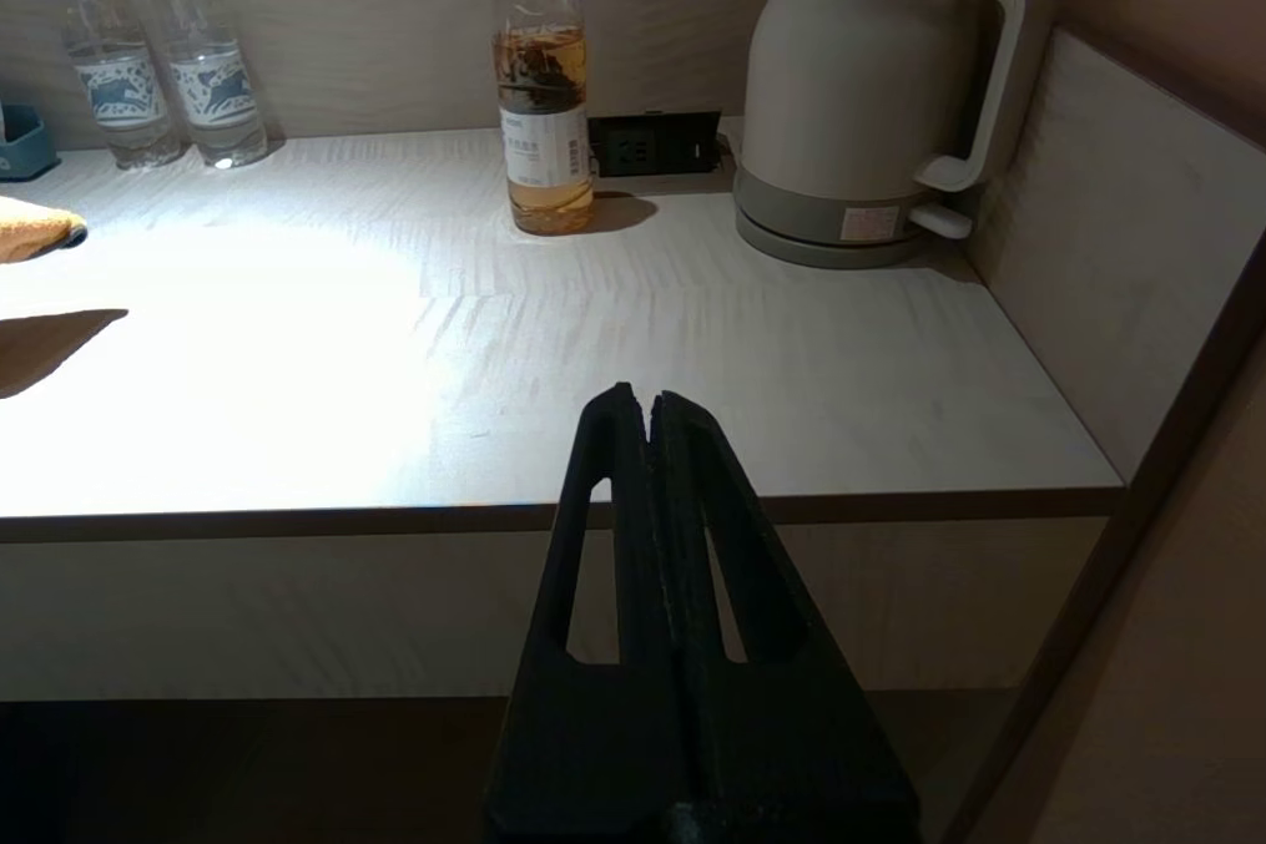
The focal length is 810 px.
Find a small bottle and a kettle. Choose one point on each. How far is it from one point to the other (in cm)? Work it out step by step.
Small bottle: at (201, 57), depth ≈ 68.4 cm
Kettle: at (861, 64), depth ≈ 46.4 cm
Difference in the image plane ≈ 50.3 cm
Depth difference = 68.4 − 46.4 = 22.0 cm
Distance = √(difference in the image plane² + depth difference²) = √(50.3² + 22.0²) = 54.9 cm
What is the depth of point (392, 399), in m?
0.460
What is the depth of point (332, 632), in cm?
45.4
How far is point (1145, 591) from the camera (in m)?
0.423
